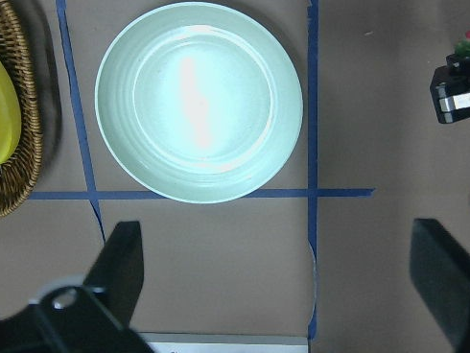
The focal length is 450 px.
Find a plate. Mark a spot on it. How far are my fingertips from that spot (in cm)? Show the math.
Where the fingertips would meet: at (275, 230), depth ≈ 15.9 cm
Plate: at (199, 93), depth ≈ 43.5 cm
Forward = object depth − fingertip depth = 43.5 − 15.9 = 27.6 cm
Right of the fingertips ≈ -5.5 cm
Down from the fingertips ≈ -6.6 cm
Distance = √(forward² + right² + down²) = √(27.6² + (-5.5)² + (-6.6)²) = 28.9 cm
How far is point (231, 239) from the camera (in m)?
0.494
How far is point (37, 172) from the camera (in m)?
0.440
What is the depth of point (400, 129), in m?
0.439
